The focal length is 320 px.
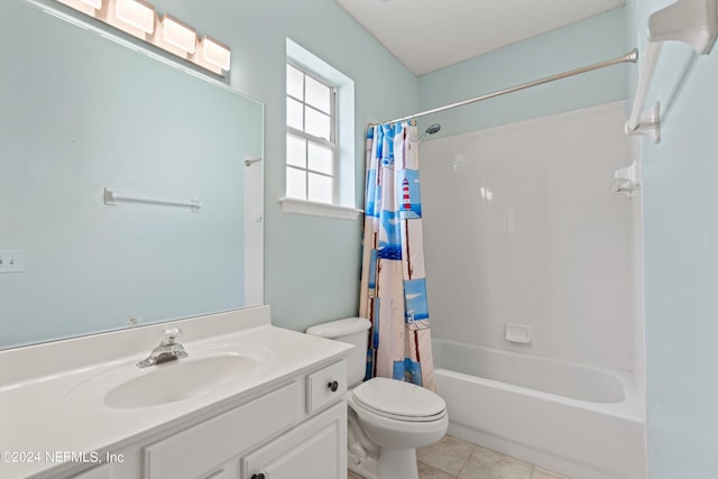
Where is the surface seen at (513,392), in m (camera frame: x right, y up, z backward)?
(0.83, -0.82, -1.70)

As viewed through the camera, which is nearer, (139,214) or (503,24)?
(139,214)

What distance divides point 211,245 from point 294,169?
73cm

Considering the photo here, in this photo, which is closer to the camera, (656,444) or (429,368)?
(656,444)

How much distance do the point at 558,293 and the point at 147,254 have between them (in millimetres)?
2348

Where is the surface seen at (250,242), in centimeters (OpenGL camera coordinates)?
(-49, -2, -144)

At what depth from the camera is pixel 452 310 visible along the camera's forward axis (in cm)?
256

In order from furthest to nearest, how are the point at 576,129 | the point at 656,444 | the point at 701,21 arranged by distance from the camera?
1. the point at 576,129
2. the point at 656,444
3. the point at 701,21

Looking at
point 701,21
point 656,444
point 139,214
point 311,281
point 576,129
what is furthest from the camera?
point 576,129

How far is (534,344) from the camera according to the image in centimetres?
221

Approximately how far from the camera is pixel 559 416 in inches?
62.1

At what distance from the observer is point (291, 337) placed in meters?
1.27

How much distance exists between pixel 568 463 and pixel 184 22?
8.60 ft

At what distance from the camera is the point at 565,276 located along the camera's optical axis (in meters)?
2.11

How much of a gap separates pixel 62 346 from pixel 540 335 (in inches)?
98.2

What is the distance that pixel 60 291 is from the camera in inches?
36.3

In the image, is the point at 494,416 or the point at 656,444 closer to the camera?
the point at 656,444

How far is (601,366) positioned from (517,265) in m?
0.78

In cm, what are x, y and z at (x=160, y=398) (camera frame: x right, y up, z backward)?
(-59, -48, -95)

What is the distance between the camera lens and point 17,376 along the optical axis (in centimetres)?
83

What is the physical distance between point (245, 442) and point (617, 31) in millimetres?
2904

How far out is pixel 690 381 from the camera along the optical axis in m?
0.44

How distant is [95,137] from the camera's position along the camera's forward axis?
996 millimetres
